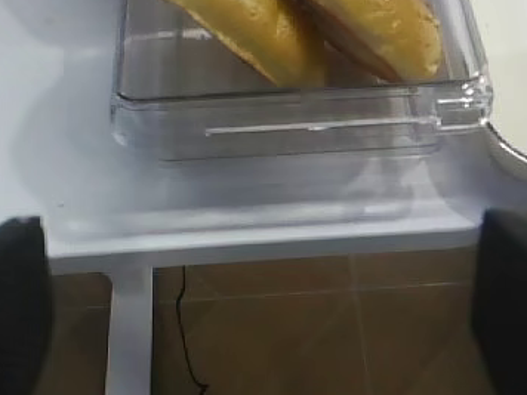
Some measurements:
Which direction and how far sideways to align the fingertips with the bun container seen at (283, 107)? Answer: 1.0 cm to the right
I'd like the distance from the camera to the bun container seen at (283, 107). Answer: 25.1 cm
